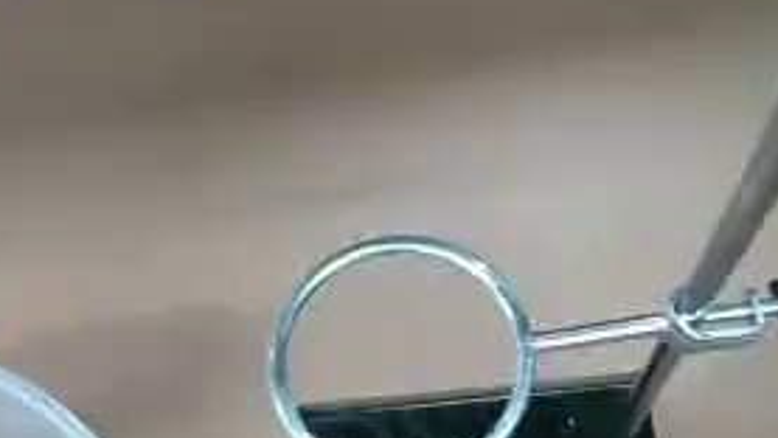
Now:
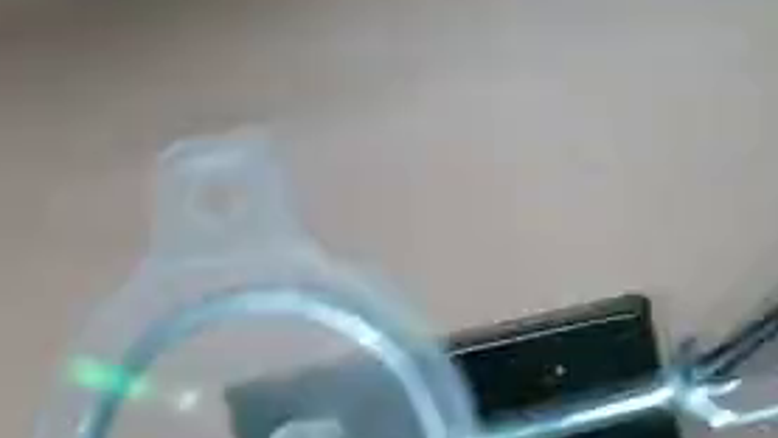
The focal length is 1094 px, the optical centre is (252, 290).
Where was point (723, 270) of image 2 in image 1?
[709, 361]
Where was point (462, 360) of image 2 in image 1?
[491, 407]
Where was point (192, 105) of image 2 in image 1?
[291, 182]
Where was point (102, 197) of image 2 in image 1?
[208, 246]
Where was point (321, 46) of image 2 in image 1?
[402, 149]
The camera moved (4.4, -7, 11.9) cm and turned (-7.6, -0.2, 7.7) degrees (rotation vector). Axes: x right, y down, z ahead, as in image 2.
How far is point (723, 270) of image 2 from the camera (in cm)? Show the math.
Match in image 1: (709, 361)
Lens distortion: small
With the camera's turn undone = (709, 361) rotated by (7.6, 0.2, -7.7) degrees = (711, 154)
Disparity in y = 154 − 270 = -116 px
Pixels from centre = 154 − 290 = -136 px
Depth = (focal length × move down − pixels from centre × move ahead) ÷ disparity = (1094 × (-7) − (-136) × 11.9) ÷ (-116) = (-7658 − (-1618.4)) ÷ (-116) = -6039.6 ÷ (-116) = 52.1 cm
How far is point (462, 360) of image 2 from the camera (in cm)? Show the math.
Match in image 1: (491, 407)
Lens distortion: small
With the camera's turn undone = (491, 407) rotated by (7.6, 0.2, -7.7) degrees = (498, 229)
Disparity in y = 229 − 360 = -131 px
Pixels from centre = 229 − 290 = -61 px
Depth = (focal length × move down − pixels from centre × move ahead) ÷ disparity = (1094 × (-7) − (-61) × 11.9) ÷ (-131) = (-7658 − (-725.9)) ÷ (-131) = -6932.1 ÷ (-131) = 52.9 cm
